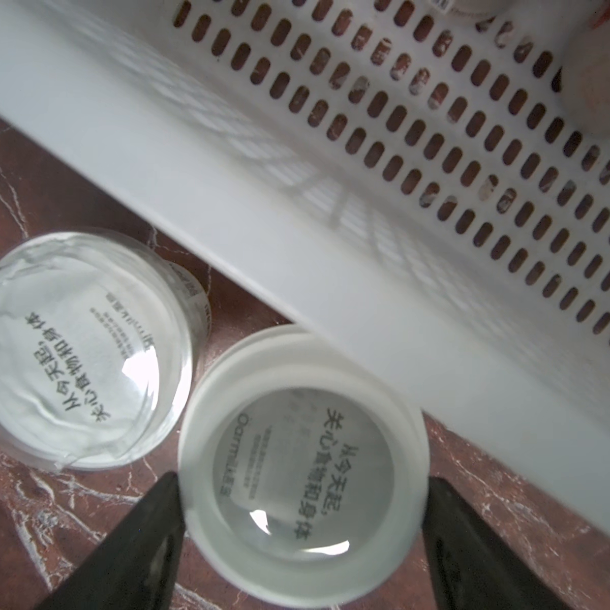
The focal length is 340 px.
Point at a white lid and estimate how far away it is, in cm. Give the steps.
Location: (304, 456)
Edge pixels: (189, 400), (407, 554)
Size in the image = √((407 − 189)² + (554 − 400)²) = 267 px
Physical size ≈ 6.7 cm
Depth = focal length × physical size ÷ size in the image = 340 × 6.7 ÷ 267 = 8.5 cm
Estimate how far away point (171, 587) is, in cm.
8.7
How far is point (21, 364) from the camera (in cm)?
11.0
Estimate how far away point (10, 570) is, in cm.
18.5
